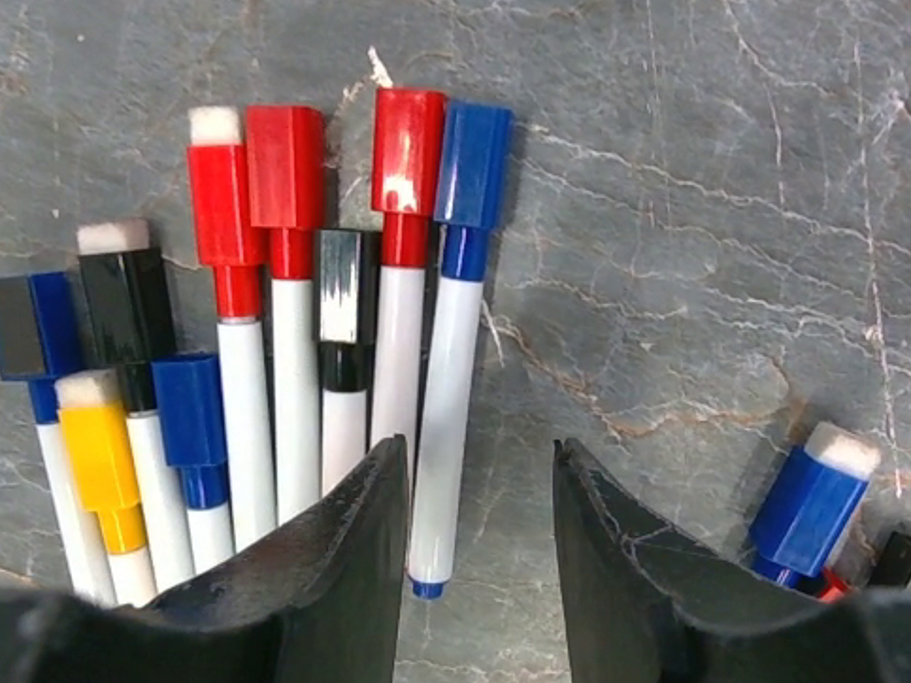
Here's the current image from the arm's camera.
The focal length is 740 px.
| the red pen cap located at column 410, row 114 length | 3.3 centimetres |
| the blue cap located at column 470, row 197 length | 3.2 centimetres |
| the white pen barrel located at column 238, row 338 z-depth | 15.4 centimetres |
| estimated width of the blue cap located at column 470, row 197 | 1.2 centimetres |
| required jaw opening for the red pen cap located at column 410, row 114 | 1.3 centimetres |
